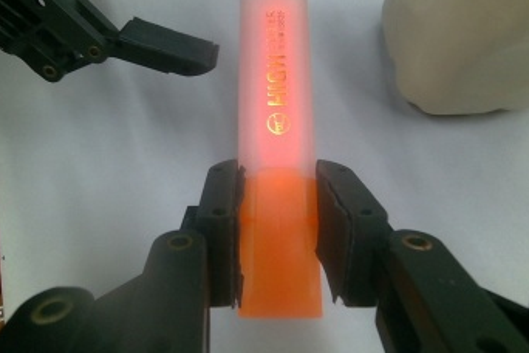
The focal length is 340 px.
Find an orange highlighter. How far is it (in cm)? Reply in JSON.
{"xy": [280, 267], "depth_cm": 7.9}
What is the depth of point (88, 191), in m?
0.18
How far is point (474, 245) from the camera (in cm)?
15.7
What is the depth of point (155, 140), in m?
0.19
